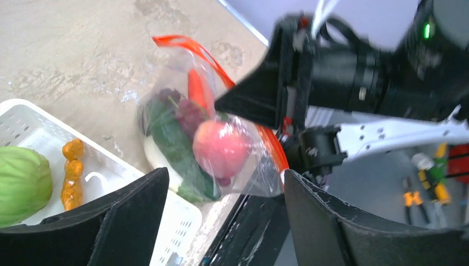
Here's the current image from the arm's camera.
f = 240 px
From the wrist camera, does the cabbage located at [26, 185] show up left or right of the gripper?
Answer:
left
What distance along the pointing axis separates the jaws from the cabbage located at [26, 185] in cm?
Answer:
5.8 centimeters
